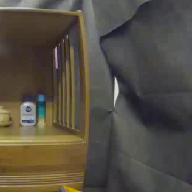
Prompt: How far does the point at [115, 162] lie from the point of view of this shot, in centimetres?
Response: 107.5 centimetres

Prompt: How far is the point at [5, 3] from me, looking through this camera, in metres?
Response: 1.047 metres

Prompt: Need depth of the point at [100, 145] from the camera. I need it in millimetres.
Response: 1145 millimetres

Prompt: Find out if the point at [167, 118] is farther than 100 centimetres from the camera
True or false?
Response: false

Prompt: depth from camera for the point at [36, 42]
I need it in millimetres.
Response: 712 millimetres

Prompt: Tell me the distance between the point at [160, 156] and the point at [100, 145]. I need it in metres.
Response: 0.429 metres

